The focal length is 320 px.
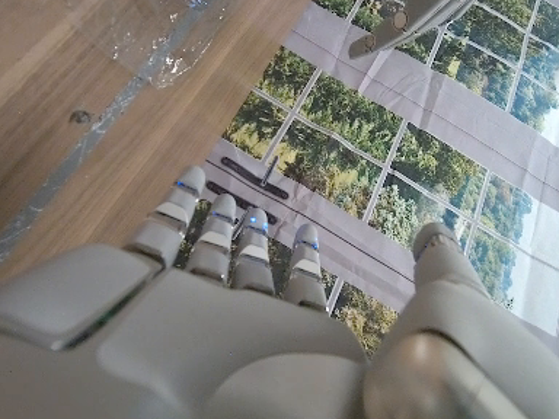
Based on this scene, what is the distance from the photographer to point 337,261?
0.524 m

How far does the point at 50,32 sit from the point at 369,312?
48.2 cm

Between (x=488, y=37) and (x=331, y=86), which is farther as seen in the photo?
(x=488, y=37)

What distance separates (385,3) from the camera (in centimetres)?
72.7

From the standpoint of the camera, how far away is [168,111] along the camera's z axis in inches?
13.60

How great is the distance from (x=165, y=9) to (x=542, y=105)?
2.684 ft

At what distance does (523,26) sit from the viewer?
0.758 m

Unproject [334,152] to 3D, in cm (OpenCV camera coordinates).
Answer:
(10.3, -9.7, 58.7)

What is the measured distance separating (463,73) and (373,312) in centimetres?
53.5

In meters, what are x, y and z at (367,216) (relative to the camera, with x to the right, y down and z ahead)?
(0.157, 0.011, 0.556)

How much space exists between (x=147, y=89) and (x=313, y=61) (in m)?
0.435

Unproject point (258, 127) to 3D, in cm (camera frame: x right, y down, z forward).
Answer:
(-3.4, -13.4, 58.2)

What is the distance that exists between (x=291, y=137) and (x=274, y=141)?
0.033m

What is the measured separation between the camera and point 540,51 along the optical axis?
29.20 inches

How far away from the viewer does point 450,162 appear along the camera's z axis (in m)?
0.615

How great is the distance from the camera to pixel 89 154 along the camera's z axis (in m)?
0.263

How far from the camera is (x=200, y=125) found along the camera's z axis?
0.452 metres

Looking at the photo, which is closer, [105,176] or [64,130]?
[64,130]

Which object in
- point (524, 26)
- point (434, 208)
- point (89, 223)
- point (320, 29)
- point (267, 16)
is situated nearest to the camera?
point (89, 223)

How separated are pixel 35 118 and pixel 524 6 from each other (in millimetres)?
1057

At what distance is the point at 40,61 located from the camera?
18.7 cm

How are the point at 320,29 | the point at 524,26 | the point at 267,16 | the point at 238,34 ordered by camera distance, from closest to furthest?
the point at 238,34
the point at 267,16
the point at 320,29
the point at 524,26

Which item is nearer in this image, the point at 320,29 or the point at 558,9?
the point at 320,29
